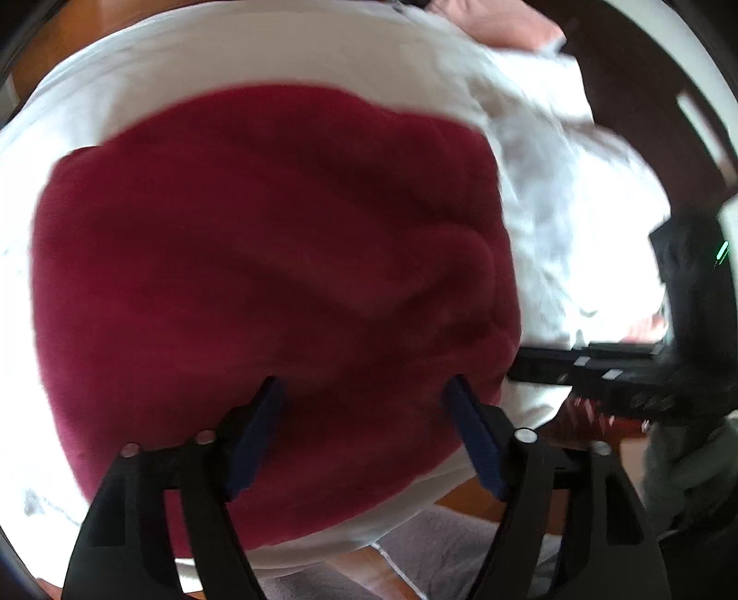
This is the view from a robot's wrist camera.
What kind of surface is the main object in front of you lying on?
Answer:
A white cloth-covered surface
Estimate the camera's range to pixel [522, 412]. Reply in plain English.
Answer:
Relative to the camera, pixel [522, 412] sits at a depth of 0.238 m.
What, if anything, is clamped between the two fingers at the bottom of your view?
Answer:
Nothing, they are apart
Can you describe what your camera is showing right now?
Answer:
A large piece of dark red, soft-looking fabric lies on a white cloth-covered surface, with open black gripper fingers with blue pads at the bottom and another black gripper-like device reaching in from the right.
